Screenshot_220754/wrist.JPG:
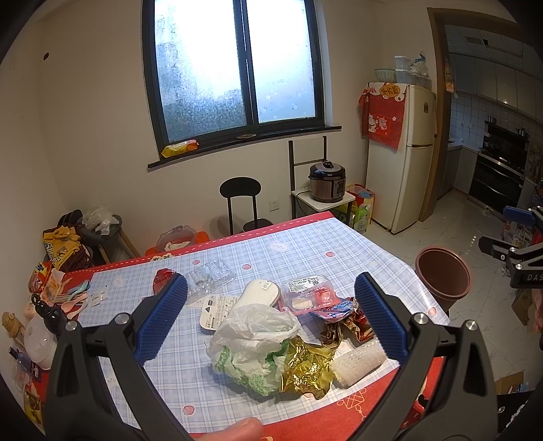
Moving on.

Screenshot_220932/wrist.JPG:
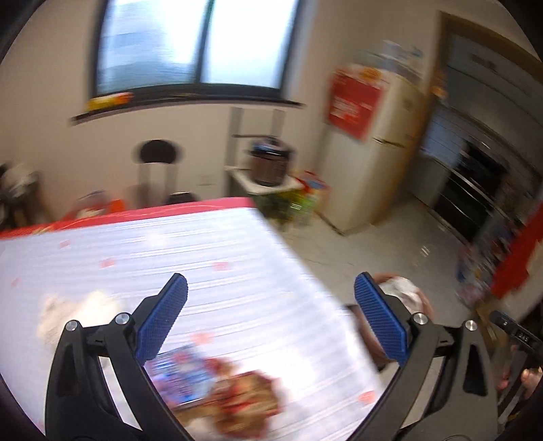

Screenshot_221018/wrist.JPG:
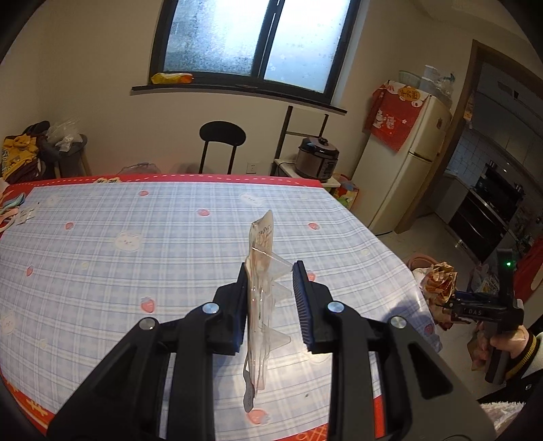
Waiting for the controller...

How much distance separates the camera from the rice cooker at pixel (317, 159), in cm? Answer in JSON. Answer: {"estimate_cm": 129.5}
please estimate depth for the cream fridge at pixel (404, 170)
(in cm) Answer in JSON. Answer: {"estimate_cm": 136.4}
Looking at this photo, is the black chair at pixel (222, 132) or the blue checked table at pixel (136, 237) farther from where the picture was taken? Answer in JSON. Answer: {"estimate": "black chair"}
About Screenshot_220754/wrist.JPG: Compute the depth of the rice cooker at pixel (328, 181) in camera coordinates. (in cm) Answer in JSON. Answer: {"estimate_cm": 143.4}
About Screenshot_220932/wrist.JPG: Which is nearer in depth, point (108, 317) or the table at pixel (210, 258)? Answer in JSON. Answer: {"estimate": "point (108, 317)"}
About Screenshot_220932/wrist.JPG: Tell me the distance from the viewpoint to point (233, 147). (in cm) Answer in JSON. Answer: {"estimate_cm": 138.9}
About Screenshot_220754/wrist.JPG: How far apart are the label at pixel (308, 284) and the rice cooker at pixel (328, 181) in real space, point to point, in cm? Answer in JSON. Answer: {"estimate_cm": 108.1}
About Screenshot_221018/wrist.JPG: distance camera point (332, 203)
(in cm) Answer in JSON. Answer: {"estimate_cm": 64.6}
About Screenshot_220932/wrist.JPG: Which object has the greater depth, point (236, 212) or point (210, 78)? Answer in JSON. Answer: {"estimate": "point (210, 78)"}
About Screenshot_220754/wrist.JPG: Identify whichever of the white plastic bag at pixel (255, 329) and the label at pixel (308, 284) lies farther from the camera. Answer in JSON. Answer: {"estimate": "label"}
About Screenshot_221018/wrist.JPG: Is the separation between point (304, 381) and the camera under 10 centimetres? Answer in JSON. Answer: {"estimate": false}
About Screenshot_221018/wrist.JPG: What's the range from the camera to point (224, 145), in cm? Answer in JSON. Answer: {"estimate_cm": 136.9}
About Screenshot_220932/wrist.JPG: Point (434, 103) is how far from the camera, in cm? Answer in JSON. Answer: {"estimate_cm": 121.9}
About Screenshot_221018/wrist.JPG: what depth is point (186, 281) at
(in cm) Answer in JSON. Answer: {"estimate_cm": 33.9}
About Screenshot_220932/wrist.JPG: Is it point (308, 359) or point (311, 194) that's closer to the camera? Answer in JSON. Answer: {"estimate": "point (308, 359)"}
